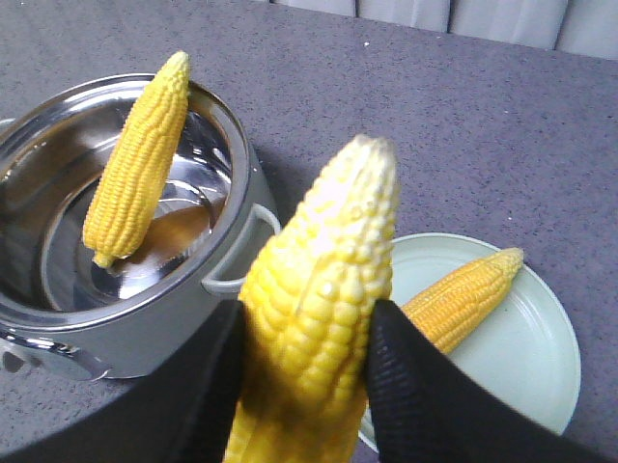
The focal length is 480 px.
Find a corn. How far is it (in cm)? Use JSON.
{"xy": [123, 206], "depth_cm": 40.0}
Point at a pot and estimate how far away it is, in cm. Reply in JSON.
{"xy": [75, 318], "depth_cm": 31.6}
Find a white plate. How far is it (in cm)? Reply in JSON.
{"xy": [522, 352], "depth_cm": 38.9}
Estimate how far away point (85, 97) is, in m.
0.428
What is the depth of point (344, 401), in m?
0.120
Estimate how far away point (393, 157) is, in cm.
12.1
